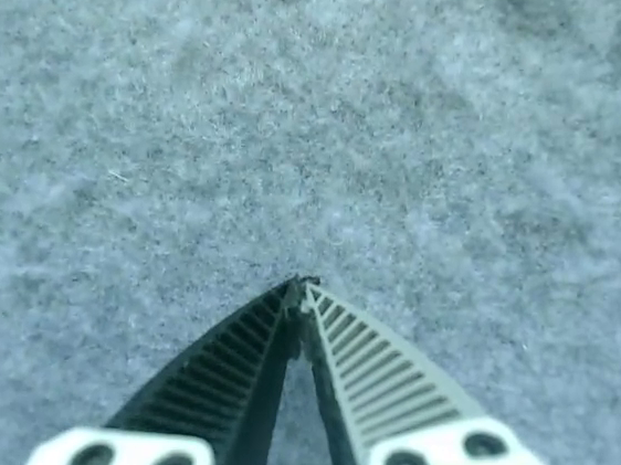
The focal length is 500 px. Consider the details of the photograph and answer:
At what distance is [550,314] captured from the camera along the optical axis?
5.12 inches

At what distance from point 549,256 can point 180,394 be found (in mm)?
98

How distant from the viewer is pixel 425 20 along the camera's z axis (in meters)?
0.137

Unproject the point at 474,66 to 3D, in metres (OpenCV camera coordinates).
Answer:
(0.045, -0.046, 0.136)

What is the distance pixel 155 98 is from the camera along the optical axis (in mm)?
141

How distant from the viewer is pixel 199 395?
0.091m

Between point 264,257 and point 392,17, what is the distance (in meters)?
0.076

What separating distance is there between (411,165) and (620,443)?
8.9 centimetres

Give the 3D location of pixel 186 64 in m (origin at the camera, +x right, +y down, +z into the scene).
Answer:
(-0.035, -0.048, 0.141)

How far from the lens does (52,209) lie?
14.1 cm

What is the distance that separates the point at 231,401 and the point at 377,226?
2.49 inches

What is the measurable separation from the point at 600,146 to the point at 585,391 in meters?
0.065

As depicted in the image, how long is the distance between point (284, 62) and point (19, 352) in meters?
0.108

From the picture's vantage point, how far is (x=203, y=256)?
13.8cm

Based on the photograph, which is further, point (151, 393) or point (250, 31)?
point (250, 31)

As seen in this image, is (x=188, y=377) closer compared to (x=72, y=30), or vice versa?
(x=188, y=377)

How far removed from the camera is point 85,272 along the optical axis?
139 millimetres

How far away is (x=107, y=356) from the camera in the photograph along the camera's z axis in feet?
0.450

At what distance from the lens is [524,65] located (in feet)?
0.442

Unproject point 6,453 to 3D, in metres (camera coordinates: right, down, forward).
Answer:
(-0.082, 0.059, 0.137)
